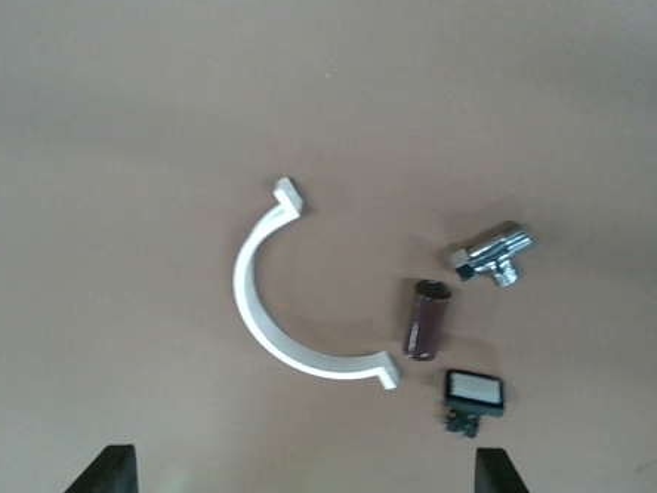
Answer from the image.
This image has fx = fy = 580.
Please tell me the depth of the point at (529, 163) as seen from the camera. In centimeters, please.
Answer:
Approximately 40.7 centimeters.
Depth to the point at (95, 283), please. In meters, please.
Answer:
Close to 0.522 meters.
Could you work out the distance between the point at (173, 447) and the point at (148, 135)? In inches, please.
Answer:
Around 13.0 inches.
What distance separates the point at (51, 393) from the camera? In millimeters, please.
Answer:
Maybe 593 millimeters.
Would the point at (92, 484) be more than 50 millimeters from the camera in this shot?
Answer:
Yep
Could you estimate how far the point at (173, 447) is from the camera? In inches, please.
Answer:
Roughly 23.5 inches.
